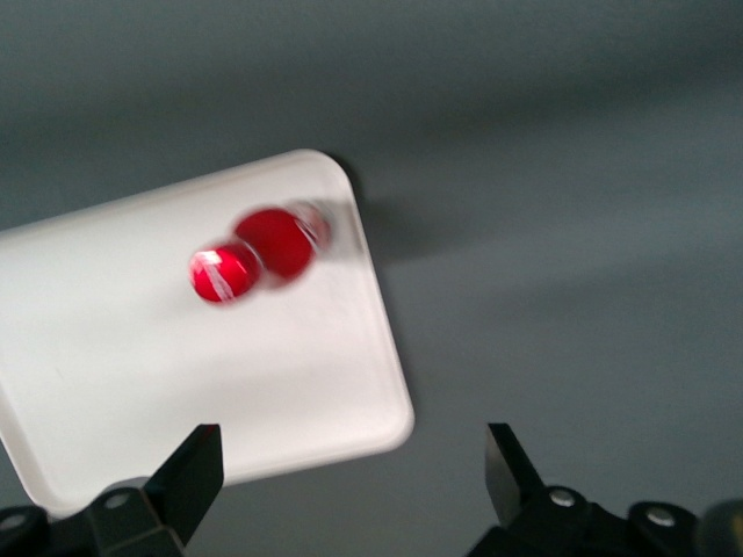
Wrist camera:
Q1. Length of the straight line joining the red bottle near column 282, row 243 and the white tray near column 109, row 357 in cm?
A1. 25.0 cm

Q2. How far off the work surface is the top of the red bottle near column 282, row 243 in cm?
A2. 17.2 cm

